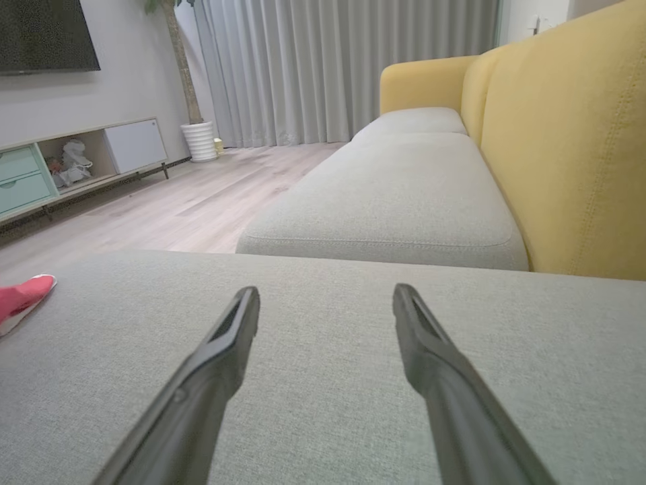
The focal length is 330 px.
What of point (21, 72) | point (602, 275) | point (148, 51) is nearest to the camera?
point (602, 275)

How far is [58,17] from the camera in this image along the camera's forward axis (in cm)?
228.7

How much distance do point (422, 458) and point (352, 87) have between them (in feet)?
12.725

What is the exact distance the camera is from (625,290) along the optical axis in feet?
1.125

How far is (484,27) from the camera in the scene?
3113 millimetres

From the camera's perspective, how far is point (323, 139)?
3939mm

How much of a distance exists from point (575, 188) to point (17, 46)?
117.62 inches

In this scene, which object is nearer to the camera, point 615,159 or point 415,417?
point 415,417

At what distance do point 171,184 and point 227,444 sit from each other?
2836 mm

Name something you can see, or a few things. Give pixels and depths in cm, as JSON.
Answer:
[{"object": "low TV cabinet", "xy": [25, 174], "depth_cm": 186.2}]

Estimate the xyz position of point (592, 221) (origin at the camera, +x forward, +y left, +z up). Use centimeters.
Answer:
(45.1, -37.0, 2.8)

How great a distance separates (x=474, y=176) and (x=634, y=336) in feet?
2.056

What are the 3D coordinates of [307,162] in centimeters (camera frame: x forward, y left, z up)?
(302.9, 14.3, 71.5)

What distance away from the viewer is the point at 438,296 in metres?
0.346

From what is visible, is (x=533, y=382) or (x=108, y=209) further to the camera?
(x=108, y=209)

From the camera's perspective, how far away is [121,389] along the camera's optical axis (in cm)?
26.6

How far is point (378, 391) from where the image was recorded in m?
0.237

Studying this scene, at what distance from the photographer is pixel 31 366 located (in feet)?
1.007
